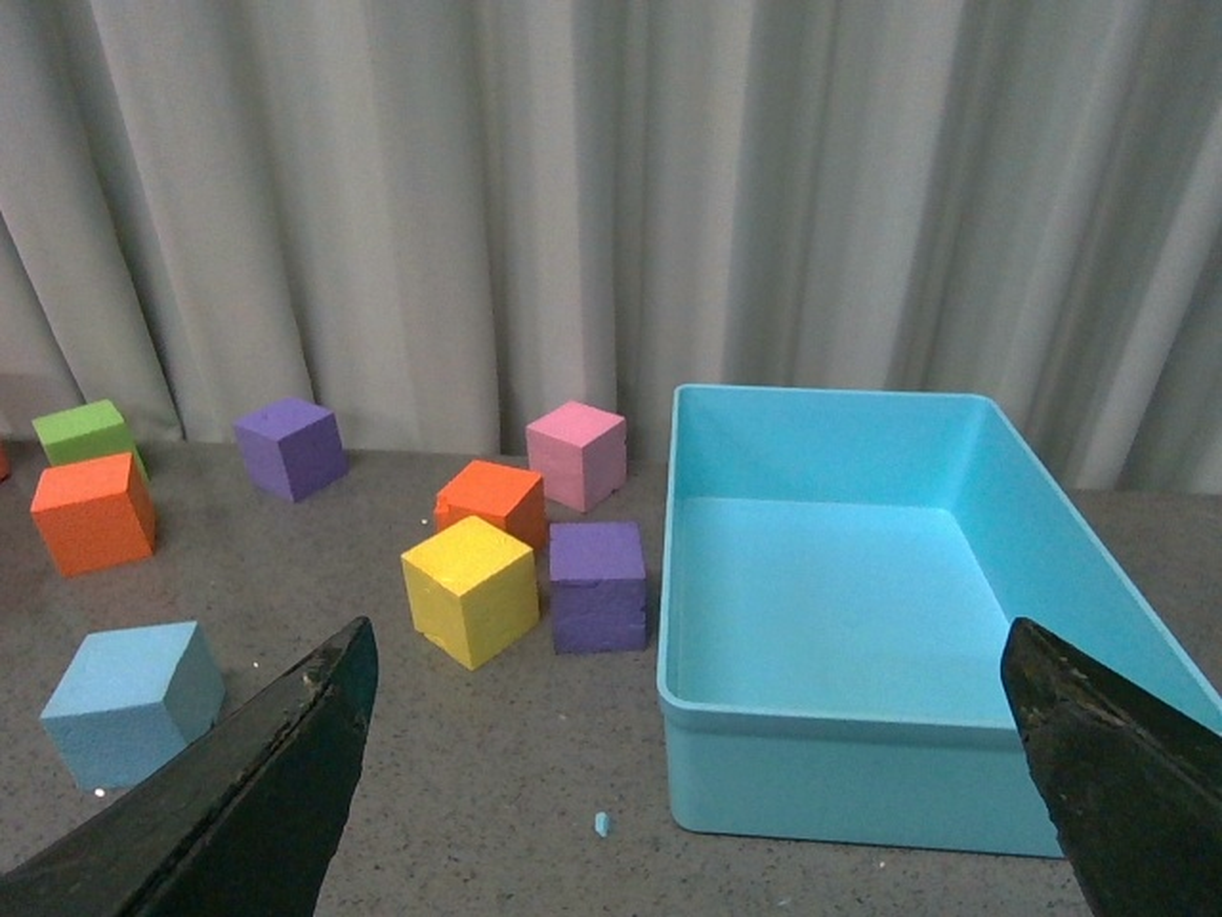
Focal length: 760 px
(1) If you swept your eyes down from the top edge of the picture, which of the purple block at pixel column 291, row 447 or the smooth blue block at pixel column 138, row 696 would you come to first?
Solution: the purple block
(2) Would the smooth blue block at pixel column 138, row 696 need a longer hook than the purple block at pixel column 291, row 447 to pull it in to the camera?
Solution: no
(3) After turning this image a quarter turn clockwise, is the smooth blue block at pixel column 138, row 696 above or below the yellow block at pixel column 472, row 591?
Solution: above
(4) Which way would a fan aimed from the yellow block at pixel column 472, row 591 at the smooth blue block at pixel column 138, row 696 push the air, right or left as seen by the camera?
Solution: left
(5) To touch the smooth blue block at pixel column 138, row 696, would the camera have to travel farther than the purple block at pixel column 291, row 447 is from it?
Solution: no
